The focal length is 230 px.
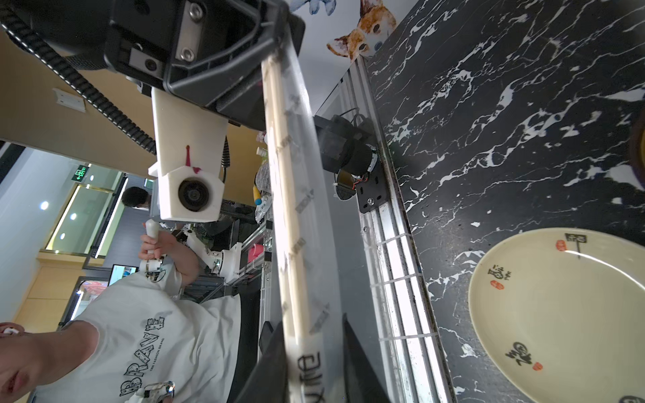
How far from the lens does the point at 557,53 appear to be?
0.26 metres

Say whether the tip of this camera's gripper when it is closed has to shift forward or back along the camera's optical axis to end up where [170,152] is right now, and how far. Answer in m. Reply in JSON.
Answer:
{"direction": "forward", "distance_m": 0.051}

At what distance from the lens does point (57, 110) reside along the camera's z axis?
771mm

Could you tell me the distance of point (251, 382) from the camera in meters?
0.06

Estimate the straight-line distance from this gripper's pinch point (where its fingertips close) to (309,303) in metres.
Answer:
0.03

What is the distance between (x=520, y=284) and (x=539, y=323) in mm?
34

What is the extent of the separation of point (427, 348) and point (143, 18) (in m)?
0.41

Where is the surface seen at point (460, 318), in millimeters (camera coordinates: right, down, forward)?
(183, 132, 280)

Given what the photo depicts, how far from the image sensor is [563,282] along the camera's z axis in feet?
0.70

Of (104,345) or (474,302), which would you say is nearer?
(474,302)

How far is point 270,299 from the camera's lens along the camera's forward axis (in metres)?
0.72

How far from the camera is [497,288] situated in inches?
9.82

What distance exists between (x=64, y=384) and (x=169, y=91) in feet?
2.73

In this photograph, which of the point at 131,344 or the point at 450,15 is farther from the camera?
the point at 131,344

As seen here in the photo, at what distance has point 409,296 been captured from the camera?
1.121 feet

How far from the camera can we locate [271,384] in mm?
60

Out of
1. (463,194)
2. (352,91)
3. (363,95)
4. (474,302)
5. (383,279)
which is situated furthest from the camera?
(352,91)

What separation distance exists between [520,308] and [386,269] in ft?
0.58

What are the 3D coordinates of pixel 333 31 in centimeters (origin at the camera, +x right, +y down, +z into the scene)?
(4.9, -39.9, 55.7)

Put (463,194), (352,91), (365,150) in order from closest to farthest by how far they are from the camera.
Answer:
1. (463,194)
2. (365,150)
3. (352,91)

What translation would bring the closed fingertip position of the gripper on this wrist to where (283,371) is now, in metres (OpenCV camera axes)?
(-0.014, -0.006, -0.030)

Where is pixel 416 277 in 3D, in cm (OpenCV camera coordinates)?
(15.5, 10.2, 33.9)

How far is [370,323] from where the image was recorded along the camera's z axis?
391mm

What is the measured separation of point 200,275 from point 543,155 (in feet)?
3.65

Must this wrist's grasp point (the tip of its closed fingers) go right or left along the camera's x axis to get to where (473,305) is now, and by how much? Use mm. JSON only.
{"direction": "right", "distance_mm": 179}

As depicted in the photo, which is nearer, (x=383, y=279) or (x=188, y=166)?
(x=188, y=166)

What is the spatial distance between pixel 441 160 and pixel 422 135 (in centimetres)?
6.2
